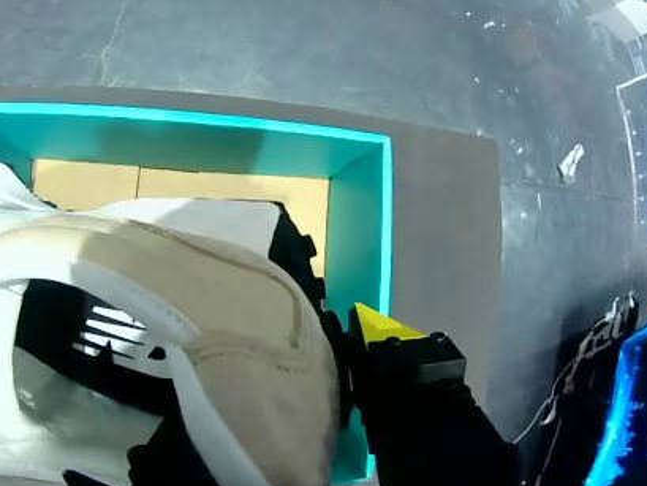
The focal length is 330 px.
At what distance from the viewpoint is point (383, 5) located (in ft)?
4.217

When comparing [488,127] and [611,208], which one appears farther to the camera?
[611,208]

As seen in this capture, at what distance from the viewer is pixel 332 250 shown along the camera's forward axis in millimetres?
352

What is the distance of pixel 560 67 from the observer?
1730 mm

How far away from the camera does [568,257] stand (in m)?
1.654

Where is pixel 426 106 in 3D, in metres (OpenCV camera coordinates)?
(0.458, -0.588, 1.343)

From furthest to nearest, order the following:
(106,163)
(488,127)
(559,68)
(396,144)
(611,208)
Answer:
(611,208) > (559,68) > (488,127) > (396,144) > (106,163)

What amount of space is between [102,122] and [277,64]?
3.671ft

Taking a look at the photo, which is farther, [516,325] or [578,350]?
[578,350]

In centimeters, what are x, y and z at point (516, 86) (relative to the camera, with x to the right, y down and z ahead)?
(112.4, -85.3, 154.5)

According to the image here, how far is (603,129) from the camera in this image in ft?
6.213

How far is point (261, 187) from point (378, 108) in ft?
3.540

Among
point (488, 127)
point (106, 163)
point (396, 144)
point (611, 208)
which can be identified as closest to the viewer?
point (106, 163)

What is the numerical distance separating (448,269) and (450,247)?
0.100 feet

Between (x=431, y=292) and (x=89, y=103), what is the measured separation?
490 millimetres

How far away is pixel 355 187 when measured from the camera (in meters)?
0.301

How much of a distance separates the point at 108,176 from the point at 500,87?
6.082 ft

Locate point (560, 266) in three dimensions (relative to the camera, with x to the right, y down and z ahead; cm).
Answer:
(138.9, 20.2, 162.5)

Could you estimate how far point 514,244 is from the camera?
1.496m

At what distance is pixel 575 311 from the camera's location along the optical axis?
169.5cm

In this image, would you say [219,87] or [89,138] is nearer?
[89,138]

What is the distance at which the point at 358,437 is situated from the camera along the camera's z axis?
0.811 feet

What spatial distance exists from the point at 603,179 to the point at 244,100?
2.661 metres
